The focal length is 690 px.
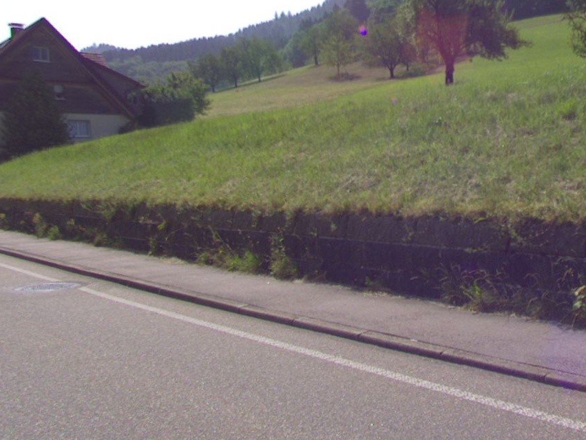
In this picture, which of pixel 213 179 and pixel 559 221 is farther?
pixel 213 179

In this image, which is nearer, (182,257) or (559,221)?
(559,221)

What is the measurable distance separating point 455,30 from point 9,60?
32.3 m

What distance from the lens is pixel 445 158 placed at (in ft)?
28.4

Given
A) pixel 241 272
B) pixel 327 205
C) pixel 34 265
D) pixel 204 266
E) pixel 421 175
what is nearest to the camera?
pixel 421 175

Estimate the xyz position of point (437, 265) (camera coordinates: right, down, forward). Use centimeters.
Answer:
(160, 49, 750)

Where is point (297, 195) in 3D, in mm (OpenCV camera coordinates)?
(94, -335, 9946)

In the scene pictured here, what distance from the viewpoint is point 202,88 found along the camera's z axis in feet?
225

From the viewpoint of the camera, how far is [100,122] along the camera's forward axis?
5780 cm

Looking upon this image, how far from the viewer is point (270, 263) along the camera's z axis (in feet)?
32.8

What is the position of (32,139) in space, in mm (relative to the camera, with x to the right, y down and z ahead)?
(-17761, -5552, 51765)

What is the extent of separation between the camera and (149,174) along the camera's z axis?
15262 millimetres

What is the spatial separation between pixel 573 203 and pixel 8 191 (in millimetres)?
19566

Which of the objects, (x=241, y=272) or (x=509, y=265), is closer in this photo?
(x=509, y=265)

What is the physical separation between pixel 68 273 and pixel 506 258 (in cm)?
789

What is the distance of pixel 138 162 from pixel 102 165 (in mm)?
2082

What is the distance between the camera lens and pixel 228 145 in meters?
14.7

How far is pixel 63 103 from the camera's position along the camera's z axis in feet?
184

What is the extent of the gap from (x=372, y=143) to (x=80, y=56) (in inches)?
2300

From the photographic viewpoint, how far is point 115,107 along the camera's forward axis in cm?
5845

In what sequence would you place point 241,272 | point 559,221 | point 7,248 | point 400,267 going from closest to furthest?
point 559,221
point 400,267
point 241,272
point 7,248

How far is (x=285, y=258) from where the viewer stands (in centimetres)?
964

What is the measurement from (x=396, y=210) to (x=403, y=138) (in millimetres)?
2272
